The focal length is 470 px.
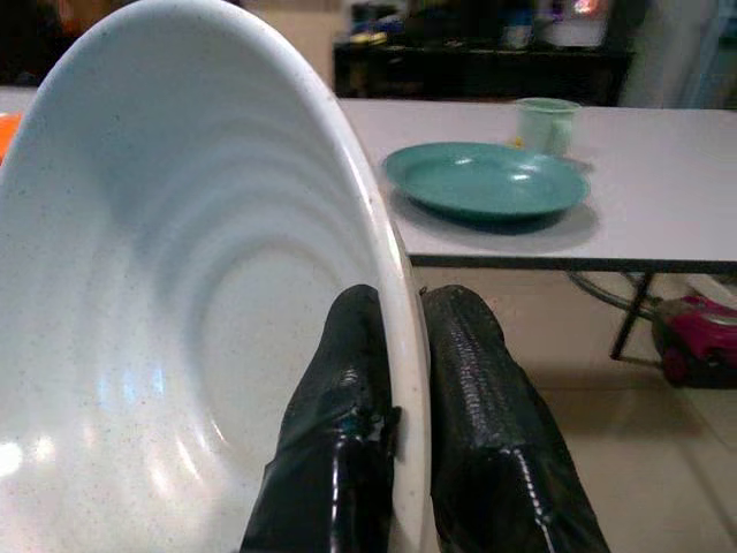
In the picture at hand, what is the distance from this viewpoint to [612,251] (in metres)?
0.446

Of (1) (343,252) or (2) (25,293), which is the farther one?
(2) (25,293)

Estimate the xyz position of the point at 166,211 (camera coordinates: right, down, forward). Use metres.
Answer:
(-0.061, -0.018, 0.141)

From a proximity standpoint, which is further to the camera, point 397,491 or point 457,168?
point 457,168

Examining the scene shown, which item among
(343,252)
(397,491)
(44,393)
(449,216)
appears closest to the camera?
(397,491)

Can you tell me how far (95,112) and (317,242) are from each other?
0.070 metres

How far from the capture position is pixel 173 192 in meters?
0.138

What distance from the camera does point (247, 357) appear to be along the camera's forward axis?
0.436ft

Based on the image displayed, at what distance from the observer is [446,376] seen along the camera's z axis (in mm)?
65

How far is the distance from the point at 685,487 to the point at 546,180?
81.5 centimetres

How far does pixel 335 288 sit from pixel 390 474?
0.056 metres

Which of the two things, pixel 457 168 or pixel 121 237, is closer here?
pixel 121 237

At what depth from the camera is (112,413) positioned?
146 mm

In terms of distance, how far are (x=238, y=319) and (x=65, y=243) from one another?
0.205 ft

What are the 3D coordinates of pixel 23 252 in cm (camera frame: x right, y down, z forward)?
(-10.6, -0.6, 14.3)

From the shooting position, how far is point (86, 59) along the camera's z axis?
10.9 cm

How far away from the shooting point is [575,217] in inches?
19.90

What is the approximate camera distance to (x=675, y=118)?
930mm

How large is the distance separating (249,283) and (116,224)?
0.165 feet

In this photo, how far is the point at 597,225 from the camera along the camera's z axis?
19.42 inches

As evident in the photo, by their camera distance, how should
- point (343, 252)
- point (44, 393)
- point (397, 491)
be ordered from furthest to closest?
point (44, 393), point (343, 252), point (397, 491)

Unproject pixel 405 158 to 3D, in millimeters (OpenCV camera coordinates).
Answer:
(46, -137, 568)
